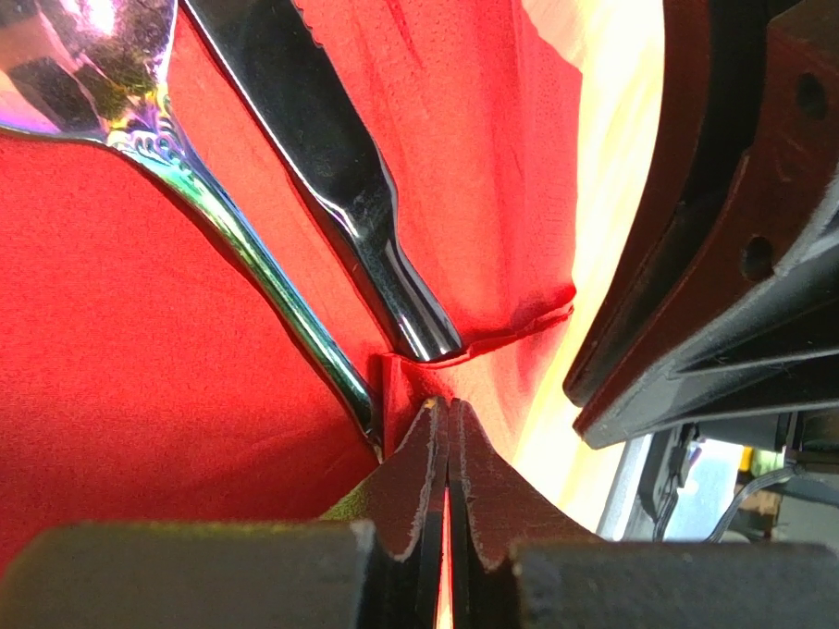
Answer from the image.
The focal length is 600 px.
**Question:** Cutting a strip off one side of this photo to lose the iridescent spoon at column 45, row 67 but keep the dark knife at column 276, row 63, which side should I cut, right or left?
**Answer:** Left.

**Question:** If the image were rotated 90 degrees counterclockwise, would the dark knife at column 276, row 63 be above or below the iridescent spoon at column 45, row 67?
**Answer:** Above.

